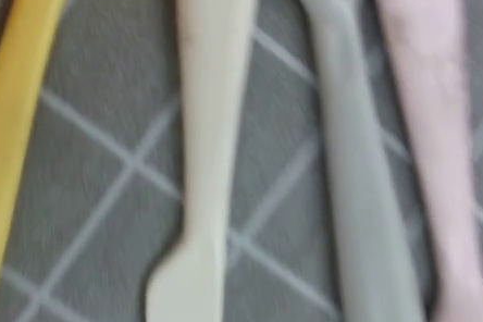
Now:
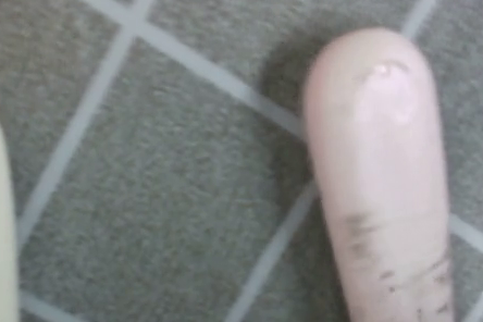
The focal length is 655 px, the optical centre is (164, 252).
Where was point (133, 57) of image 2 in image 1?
out of view
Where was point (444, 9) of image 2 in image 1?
out of view
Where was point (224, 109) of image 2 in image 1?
out of view
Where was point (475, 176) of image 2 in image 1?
out of view
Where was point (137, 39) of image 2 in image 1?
out of view
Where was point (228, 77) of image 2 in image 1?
out of view
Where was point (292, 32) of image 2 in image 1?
out of view
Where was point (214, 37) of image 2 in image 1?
out of view
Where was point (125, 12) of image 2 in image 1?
out of view
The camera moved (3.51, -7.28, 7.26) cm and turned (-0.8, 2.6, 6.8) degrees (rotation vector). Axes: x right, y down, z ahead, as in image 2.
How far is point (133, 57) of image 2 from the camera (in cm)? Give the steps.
In image 1: out of view, so can't triangulate
Estimated depth: about 10.3 cm
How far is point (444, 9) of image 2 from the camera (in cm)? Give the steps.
In image 1: out of view, so can't triangulate
Estimated depth: about 10.5 cm
